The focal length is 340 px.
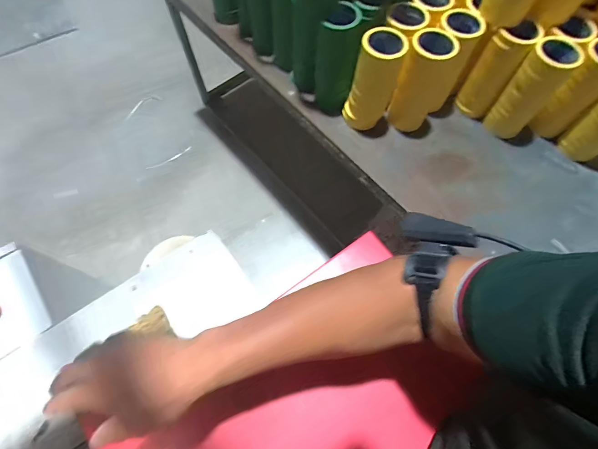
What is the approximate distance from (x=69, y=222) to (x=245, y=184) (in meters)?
0.834

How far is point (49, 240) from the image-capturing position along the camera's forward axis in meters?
1.513

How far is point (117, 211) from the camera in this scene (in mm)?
1573

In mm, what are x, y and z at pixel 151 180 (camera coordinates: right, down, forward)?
(-715, -213, 1639)

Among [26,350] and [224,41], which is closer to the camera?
[26,350]

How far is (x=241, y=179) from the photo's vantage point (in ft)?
5.305

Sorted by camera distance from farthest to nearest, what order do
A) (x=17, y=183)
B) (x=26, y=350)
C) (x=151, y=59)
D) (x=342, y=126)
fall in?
1. (x=151, y=59)
2. (x=17, y=183)
3. (x=342, y=126)
4. (x=26, y=350)

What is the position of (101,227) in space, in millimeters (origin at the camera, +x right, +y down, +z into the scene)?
(-895, 13, 1534)

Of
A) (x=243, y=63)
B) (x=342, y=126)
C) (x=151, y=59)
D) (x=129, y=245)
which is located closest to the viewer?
(x=342, y=126)

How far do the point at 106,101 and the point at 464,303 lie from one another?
7.285ft

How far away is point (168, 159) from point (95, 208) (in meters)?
0.412

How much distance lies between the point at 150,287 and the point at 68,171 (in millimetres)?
1471

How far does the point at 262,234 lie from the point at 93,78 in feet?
4.643

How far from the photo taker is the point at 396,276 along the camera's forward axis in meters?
0.306

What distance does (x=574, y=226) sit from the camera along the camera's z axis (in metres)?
0.935

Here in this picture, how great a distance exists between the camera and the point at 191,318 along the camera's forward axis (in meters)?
0.609

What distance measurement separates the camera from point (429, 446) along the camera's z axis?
40.1 cm

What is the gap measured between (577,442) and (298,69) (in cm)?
95.4

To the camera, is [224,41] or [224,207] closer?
[224,41]

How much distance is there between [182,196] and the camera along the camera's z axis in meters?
1.605

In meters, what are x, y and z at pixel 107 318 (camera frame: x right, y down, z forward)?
(-0.339, 0.166, 0.597)

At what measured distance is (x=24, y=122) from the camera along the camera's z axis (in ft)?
6.217

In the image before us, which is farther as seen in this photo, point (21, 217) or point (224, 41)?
point (21, 217)
